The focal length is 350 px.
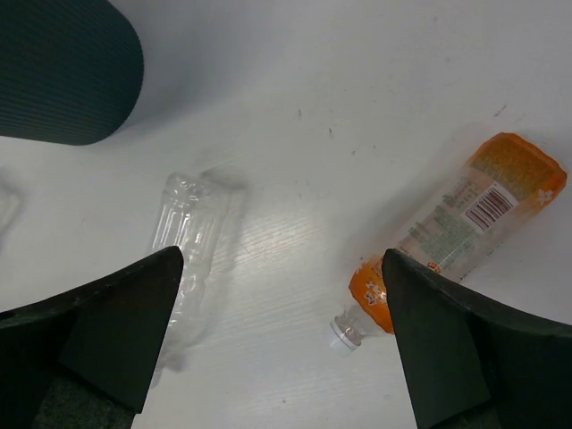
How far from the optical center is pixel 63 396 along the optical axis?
76 millimetres

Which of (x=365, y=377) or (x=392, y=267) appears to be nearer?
(x=392, y=267)

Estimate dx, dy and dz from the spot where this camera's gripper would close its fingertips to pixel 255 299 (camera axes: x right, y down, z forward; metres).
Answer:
(-0.033, 0.069, 0.202)

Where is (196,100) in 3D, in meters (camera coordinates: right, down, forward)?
(-0.103, -0.117, 0.367)

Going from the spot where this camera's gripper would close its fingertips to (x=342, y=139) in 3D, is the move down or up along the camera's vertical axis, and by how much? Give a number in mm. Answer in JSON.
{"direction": "up", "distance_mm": 87}

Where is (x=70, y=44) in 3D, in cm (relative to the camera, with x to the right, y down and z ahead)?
(-18.3, -13.7, 28.3)

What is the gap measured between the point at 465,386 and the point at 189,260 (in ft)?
1.070

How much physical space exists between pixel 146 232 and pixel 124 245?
0.100 ft

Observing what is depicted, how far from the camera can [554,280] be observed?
29.1 centimetres

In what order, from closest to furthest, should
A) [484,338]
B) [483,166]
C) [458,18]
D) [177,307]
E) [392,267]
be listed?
1. [484,338]
2. [392,267]
3. [483,166]
4. [458,18]
5. [177,307]

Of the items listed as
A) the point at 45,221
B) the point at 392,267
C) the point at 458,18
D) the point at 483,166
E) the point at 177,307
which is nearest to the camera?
the point at 392,267

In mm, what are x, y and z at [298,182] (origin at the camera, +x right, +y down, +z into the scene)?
(5, -28, 341)

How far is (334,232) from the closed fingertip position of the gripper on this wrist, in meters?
0.189

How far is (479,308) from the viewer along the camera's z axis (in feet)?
0.271

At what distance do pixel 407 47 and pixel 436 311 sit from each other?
0.968ft

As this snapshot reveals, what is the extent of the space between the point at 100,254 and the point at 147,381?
1.050 ft

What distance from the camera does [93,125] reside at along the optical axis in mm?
356

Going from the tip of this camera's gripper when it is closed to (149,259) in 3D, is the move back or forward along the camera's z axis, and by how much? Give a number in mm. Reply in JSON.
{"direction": "back", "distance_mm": 23}

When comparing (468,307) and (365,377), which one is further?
(365,377)

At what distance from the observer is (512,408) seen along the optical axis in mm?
64

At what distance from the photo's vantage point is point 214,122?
36.2 cm

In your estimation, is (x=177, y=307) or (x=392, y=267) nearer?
(x=392, y=267)

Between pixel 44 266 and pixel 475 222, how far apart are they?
45.8 cm

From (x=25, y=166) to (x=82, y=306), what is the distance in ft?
1.430

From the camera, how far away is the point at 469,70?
1.006ft

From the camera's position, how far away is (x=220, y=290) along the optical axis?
0.359 meters

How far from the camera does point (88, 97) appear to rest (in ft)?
1.065
